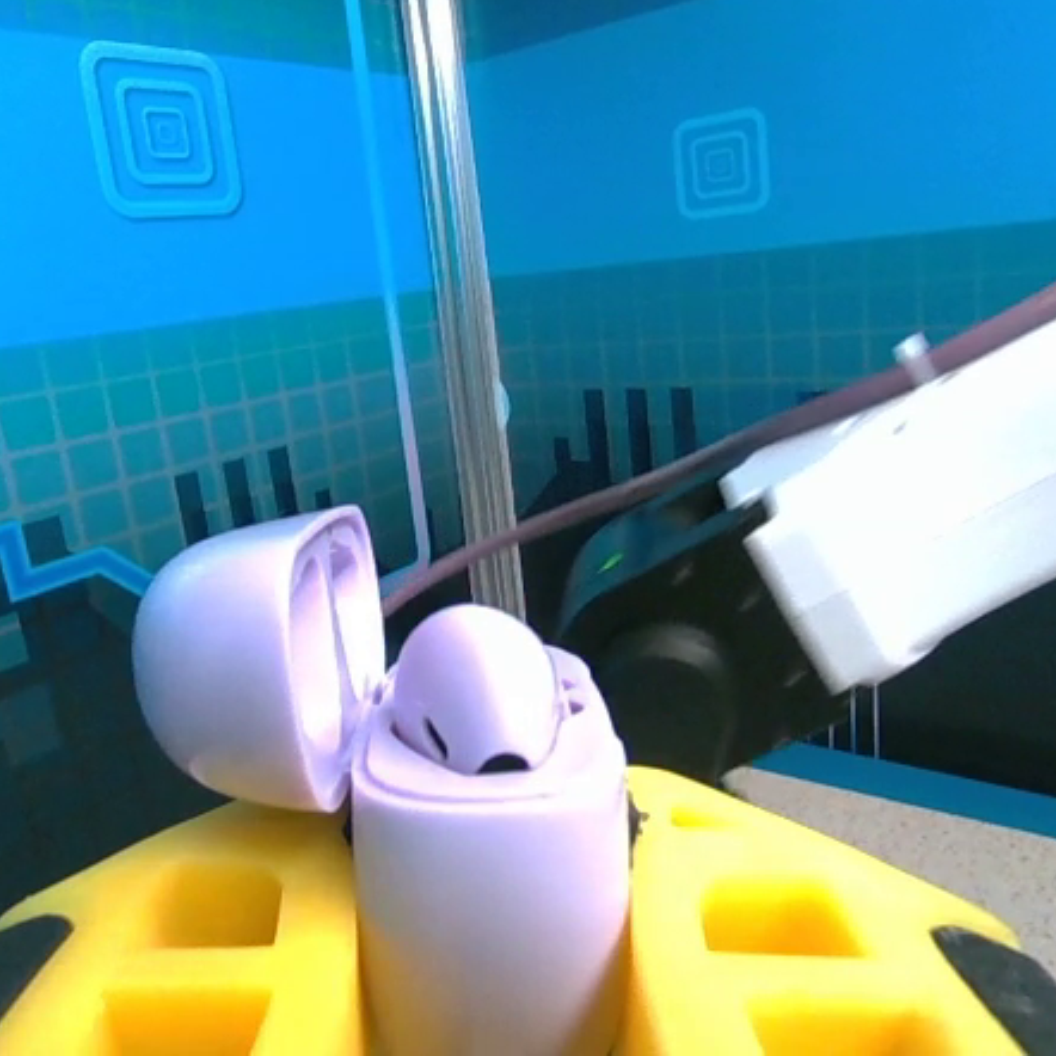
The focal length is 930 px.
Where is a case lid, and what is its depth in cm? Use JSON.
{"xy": [252, 655], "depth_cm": 6.6}
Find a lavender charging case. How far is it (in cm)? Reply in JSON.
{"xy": [486, 889], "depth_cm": 6.3}
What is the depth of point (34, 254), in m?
0.587
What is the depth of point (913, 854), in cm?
62.0
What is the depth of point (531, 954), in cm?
6.4
